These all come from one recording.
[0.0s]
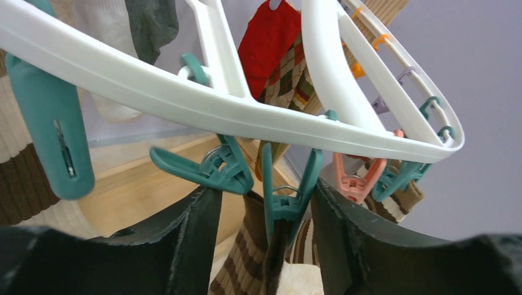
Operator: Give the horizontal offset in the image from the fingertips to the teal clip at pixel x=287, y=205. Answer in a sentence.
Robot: It's 1.0 cm right.
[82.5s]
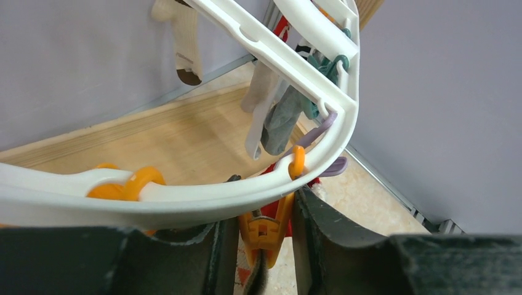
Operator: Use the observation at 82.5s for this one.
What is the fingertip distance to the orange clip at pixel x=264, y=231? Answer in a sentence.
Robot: The orange clip at pixel x=264, y=231 is 3.6 cm away.
